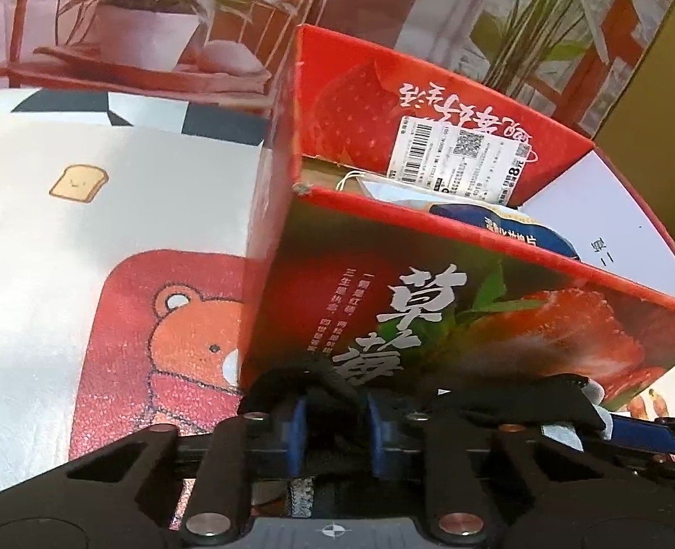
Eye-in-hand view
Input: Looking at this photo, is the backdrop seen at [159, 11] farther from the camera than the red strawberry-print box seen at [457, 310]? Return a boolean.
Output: true
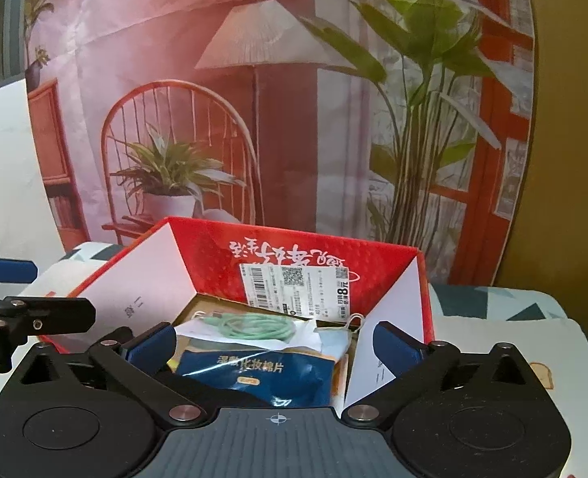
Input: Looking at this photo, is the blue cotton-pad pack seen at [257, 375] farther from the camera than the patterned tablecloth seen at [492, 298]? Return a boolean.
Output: false
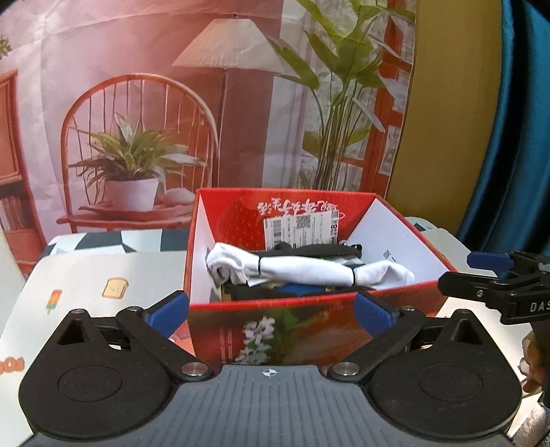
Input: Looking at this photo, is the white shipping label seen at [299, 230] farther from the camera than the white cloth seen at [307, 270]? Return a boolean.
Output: true
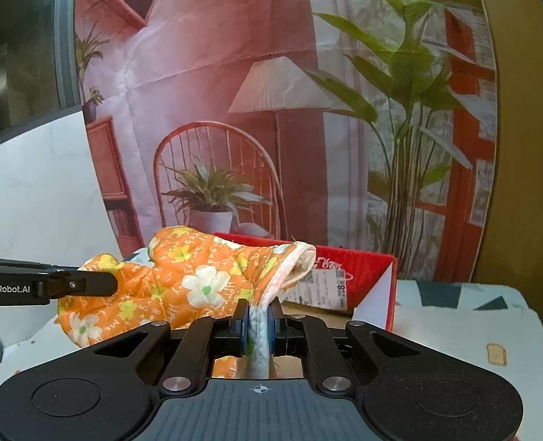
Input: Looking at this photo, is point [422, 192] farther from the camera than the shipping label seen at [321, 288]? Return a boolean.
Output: true
